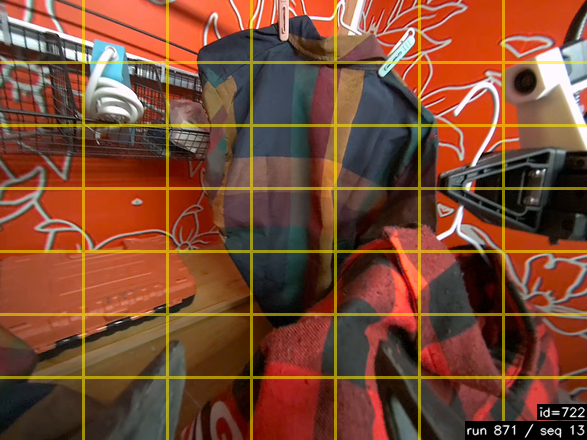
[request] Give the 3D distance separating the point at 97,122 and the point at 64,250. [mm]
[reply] 304 millimeters
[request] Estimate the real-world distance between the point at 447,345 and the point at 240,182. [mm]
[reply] 302 millimeters
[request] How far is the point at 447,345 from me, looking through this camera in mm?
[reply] 168 millimeters
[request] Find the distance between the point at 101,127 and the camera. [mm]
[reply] 307 millimeters
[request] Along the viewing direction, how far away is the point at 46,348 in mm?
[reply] 324 millimeters
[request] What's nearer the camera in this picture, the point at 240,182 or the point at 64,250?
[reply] the point at 240,182
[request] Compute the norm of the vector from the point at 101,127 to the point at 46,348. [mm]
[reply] 292 millimeters
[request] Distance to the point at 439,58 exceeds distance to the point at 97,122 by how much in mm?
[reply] 371 millimeters
